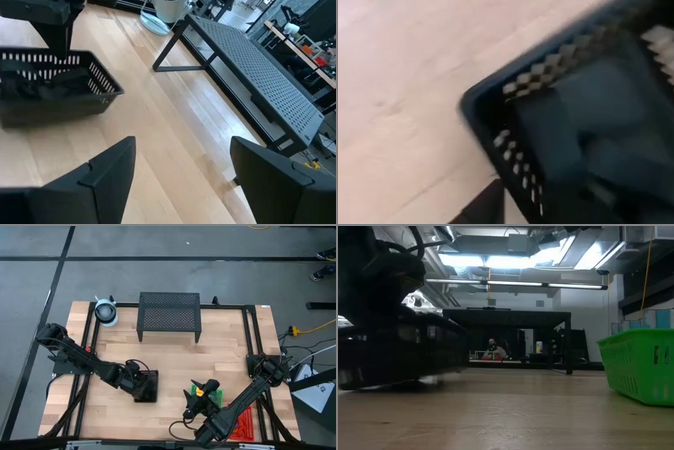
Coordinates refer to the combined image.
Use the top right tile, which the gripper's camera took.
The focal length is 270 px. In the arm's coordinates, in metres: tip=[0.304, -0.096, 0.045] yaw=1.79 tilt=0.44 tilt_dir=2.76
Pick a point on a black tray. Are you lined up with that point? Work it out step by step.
Black tray: at (619, 117)
Spot straight below the gripper: (521, 190)
Error right in the picture ≈ 0.060 m
Error up in the picture ≈ 0.033 m
Picture right, in the arm's axes = (cos(yaw), sin(yaw)) = (cos(1.79), sin(1.79)) = (-0.217, 0.976)
Picture up, in the arm's axes = (-sin(yaw), cos(yaw)) = (-0.976, -0.217)
Move = error right * picture right + error up * picture up = 0.060 * (-0.217, 0.976) + 0.033 * (-0.976, -0.217) = (-0.045, 0.051) m
Goal = tip + move = (0.304, -0.096) + (-0.045, 0.051) = (0.259, -0.045) m
Length of the move = sqrt((-0.045)^2 + 0.051^2) = 0.068 m
Lined up (within 0.02 m)? 0.068 >= 0.02, so no
